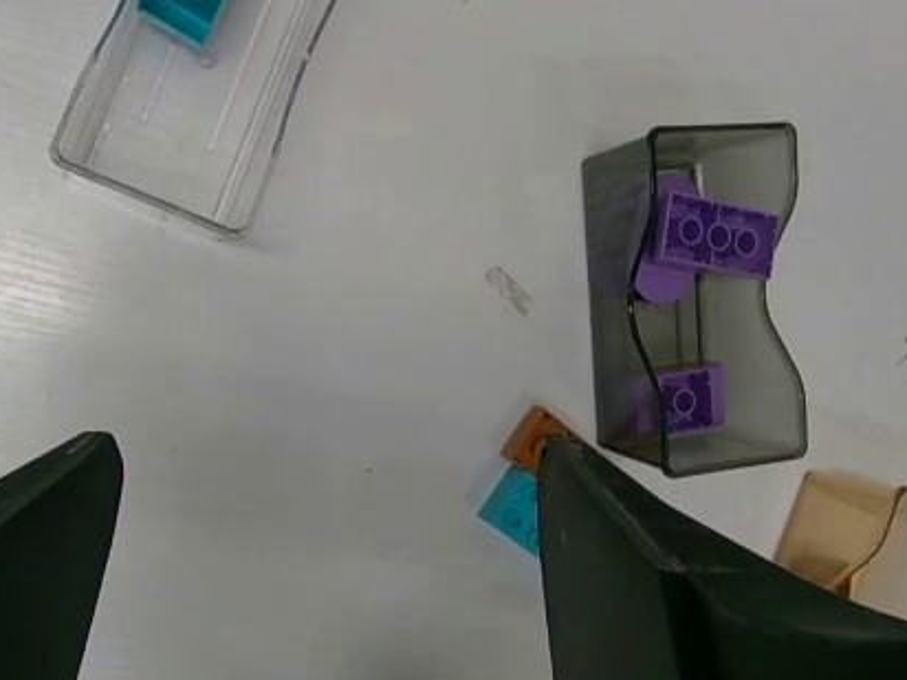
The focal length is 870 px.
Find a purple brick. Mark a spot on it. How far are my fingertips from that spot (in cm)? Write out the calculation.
Where the fingertips would meet: pixel (305, 457), depth ≈ 14.9 cm
Purple brick: pixel (701, 236), depth ≈ 40.6 cm
Forward = object depth - fingertip depth = 40.6 - 14.9 = 25.7 cm
Right of the fingertips ≈ 17.5 cm
Down from the fingertips ≈ -7.5 cm
Total distance = sqrt(forward^2 + right^2 + down^2) = sqrt(25.7^2 + 17.5^2 + (-7.5)^2) = 32.0 cm
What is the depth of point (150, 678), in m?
0.404
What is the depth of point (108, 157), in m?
0.386
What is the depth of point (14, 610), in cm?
10.9
